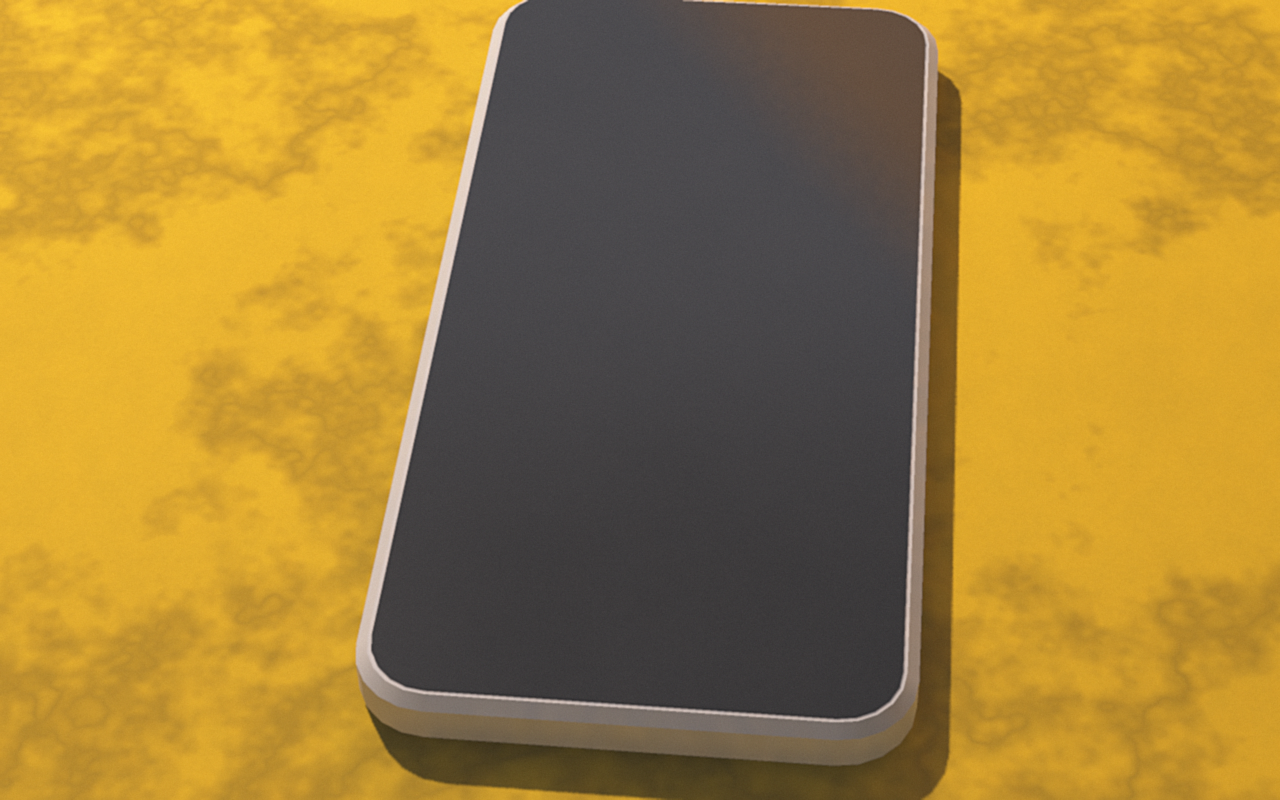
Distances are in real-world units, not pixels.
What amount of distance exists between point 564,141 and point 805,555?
87mm

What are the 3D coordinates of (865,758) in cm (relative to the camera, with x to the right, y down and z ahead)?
(2.7, 4.3, 31.5)

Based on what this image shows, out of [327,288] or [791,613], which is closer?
[791,613]

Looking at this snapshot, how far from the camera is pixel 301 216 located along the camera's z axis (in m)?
0.389

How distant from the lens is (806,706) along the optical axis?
12.32 inches

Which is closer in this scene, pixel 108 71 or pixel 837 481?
pixel 837 481

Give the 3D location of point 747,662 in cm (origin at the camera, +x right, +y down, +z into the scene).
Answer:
(1.3, 3.2, 31.8)

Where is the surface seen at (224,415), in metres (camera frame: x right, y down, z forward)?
(-0.057, 0.002, 0.360)

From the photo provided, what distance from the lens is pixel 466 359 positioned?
1.165ft

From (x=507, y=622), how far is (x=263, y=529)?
4.1 centimetres

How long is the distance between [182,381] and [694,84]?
9.0 centimetres

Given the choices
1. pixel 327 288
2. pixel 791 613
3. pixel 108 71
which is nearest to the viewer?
pixel 791 613

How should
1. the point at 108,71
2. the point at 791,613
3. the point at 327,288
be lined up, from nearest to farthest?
the point at 791,613, the point at 327,288, the point at 108,71

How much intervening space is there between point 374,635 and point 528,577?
0.021m

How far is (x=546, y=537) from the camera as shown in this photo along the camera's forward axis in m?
0.332

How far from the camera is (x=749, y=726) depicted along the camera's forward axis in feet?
1.025

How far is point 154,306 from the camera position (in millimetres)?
375

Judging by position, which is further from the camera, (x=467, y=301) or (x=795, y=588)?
(x=467, y=301)

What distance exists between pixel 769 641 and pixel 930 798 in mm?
27

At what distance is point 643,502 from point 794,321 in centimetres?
3.9

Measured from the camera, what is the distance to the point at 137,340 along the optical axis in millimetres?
371

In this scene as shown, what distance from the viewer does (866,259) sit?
0.368 meters

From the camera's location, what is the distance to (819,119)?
390mm
